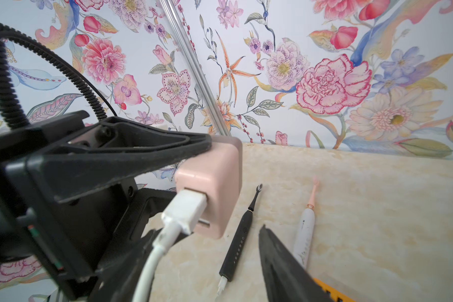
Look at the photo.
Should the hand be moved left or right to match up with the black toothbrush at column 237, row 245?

right

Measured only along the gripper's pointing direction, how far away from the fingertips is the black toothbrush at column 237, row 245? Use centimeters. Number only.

15

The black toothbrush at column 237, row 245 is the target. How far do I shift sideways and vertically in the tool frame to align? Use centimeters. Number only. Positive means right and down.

(5, 22)

